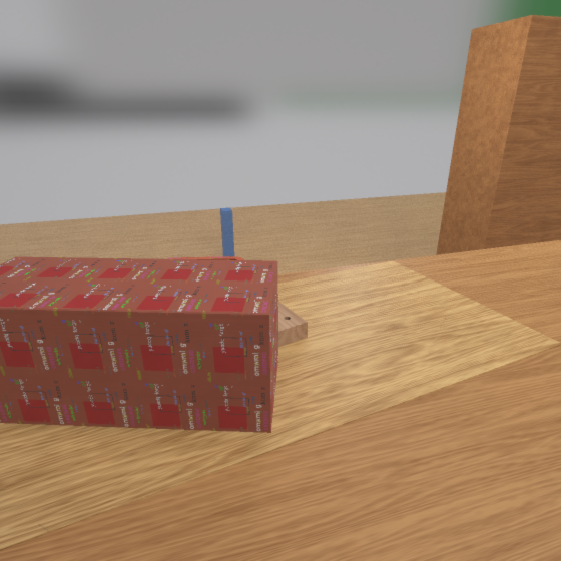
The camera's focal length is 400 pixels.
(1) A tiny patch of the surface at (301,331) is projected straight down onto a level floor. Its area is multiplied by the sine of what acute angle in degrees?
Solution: 0°.
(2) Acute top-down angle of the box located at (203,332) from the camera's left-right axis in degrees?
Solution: 3°.
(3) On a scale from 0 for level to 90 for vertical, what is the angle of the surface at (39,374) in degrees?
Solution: 90°.
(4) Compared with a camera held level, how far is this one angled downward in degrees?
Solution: 23°.
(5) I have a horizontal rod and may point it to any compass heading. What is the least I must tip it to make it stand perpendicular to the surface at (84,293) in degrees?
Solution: 90°.
